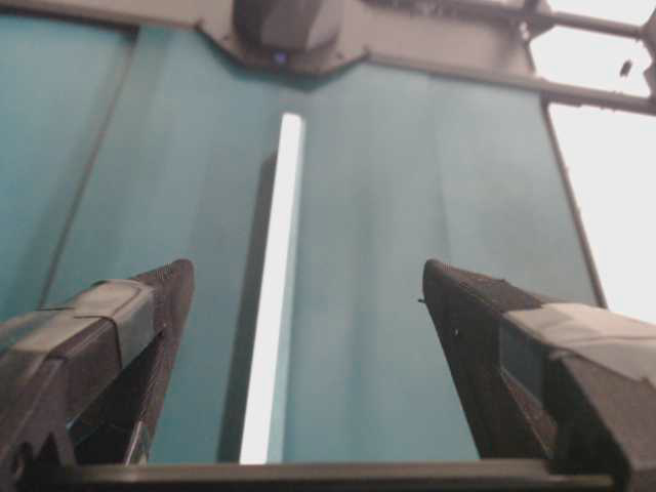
Q1. the depth at point (492, 71)? Answer in inches. Roughly is fine.
A1. Depth: 29 in.

Q2. How far does the camera sit from point (416, 371)? Answer in inches. Roughly is fine.
A2. Close to 20 in.

Q3. Is point (284, 85) more in the foreground than point (356, 260)? Reply YES or NO.
A3. NO.

Q4. Please tell me the depth of point (222, 256) as seen from the camera. Answer in inches. Roughly is fine.
A4. 21 in or so.

Q5. Tell me how far into the scene point (301, 119) sits, measured from the camera. Answer in inches. Roughly is fine.
A5. 26 in or so.

